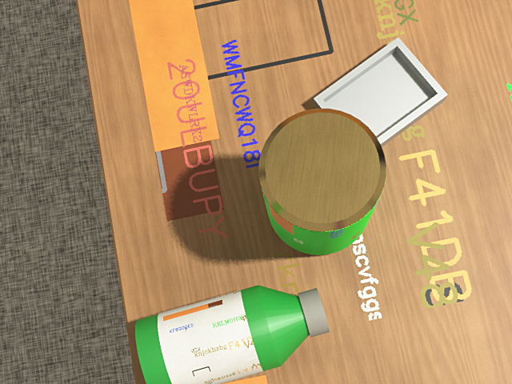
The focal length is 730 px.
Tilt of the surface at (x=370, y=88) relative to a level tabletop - 0 degrees
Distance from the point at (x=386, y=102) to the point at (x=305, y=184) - 14.8 centimeters
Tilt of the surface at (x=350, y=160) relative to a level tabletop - 0 degrees
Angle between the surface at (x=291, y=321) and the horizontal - 32 degrees
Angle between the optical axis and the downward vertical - 13 degrees
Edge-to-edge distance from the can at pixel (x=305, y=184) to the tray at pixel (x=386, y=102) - 0.6 centimeters
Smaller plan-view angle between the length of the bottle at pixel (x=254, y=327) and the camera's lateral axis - 16 degrees
